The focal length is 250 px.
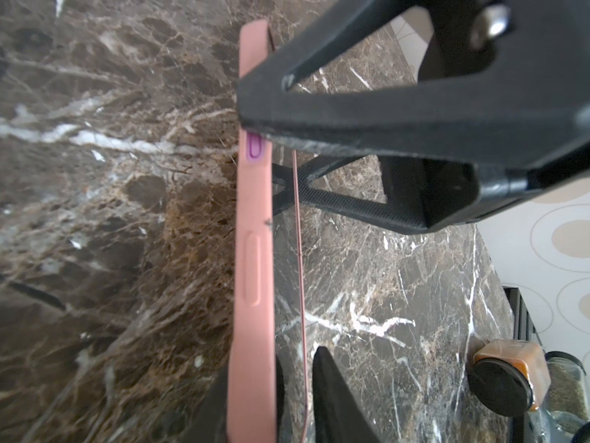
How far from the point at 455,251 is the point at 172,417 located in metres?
0.336

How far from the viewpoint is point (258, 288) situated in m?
0.066

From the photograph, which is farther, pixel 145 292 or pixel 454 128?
pixel 145 292

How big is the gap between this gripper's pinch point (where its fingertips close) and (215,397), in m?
0.031

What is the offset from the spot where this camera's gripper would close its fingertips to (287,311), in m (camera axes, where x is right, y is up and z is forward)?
(0.003, 0.005, 0.042)

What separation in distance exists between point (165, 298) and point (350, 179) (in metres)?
0.158

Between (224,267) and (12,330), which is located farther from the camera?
(224,267)

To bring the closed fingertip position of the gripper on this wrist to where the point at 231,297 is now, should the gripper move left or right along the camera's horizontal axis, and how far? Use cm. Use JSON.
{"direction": "left", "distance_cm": 2.3}

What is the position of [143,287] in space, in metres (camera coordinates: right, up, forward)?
(-0.060, -0.024, 0.094)

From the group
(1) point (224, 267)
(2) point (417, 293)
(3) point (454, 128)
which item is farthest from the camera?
(2) point (417, 293)

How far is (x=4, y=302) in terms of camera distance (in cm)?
6.9

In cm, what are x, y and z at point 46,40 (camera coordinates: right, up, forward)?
(-9.8, 6.7, 9.1)

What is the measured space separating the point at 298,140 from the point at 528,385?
0.997 ft

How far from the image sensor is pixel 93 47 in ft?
0.334

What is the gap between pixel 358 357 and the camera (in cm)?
16.5

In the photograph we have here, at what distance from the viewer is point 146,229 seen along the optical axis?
9.9cm

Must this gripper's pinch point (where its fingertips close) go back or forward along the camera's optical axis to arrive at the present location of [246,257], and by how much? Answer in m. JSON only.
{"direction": "back", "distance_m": 0.024}

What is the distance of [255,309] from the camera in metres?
0.064

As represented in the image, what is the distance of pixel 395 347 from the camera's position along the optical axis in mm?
193

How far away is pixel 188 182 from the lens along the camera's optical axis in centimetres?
11.6

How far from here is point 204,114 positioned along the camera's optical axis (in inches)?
5.13

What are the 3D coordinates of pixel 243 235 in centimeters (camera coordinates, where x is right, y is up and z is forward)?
(-1.5, -0.4, 7.2)

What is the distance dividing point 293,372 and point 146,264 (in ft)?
0.289

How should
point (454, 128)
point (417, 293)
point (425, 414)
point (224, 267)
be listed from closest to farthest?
1. point (454, 128)
2. point (224, 267)
3. point (425, 414)
4. point (417, 293)

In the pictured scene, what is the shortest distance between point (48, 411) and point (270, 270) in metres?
0.080

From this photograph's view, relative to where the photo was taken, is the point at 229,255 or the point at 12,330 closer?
the point at 12,330
